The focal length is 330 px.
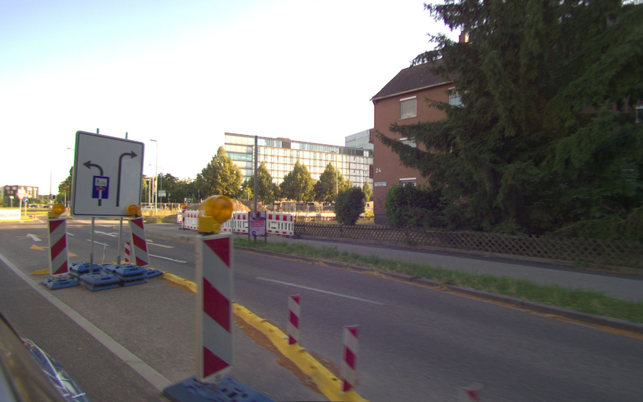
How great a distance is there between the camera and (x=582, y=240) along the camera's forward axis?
9.40 meters

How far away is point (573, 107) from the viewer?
9.45 m

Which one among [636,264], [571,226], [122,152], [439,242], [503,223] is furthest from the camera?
[439,242]

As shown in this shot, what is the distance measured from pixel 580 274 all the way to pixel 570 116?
4761mm

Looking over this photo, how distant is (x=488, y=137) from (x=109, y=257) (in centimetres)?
1299

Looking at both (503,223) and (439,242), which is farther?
(439,242)

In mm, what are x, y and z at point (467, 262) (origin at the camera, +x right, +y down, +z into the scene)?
(3982, 1593, 8807)

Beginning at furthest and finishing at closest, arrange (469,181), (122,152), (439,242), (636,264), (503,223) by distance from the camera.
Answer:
(439,242), (469,181), (503,223), (636,264), (122,152)

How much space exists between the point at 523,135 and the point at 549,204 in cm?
255

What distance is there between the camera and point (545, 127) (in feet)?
38.2

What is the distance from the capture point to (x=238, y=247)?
12255 mm

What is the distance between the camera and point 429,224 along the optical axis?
12.5 meters

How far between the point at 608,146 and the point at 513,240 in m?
3.33

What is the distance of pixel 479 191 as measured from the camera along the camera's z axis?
12.2 meters

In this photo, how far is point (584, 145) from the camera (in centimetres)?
847

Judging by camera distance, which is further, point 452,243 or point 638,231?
point 452,243

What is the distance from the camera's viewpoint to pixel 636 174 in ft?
29.3

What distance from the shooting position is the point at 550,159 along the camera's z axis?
36.5ft

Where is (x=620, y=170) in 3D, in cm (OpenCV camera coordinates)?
(833, -78, 915)

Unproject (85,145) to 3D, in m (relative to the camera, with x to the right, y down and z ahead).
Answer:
(-4.42, -1.01, 6.40)

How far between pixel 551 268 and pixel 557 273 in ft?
1.41

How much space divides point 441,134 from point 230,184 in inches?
2534

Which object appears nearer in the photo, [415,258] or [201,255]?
[415,258]
